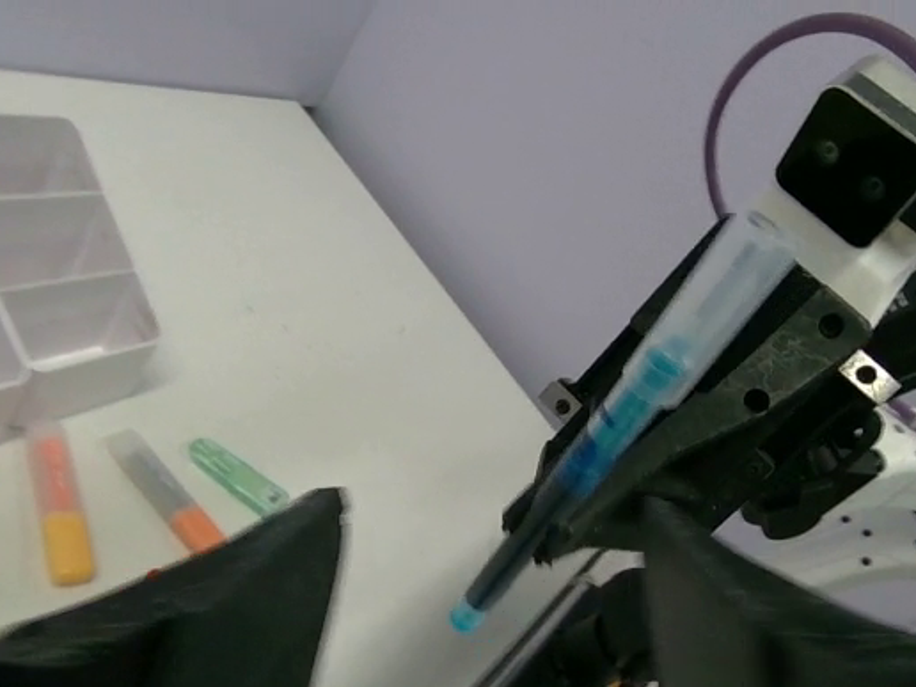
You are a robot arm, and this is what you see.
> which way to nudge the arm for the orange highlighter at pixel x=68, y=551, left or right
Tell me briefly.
The answer is left.
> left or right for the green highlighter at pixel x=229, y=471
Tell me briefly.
Left, as far as I can tell.
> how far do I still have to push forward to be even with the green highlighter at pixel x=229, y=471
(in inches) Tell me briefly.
9.2 inches along the approach axis.
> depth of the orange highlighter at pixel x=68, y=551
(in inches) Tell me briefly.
Close to 16.8 inches.
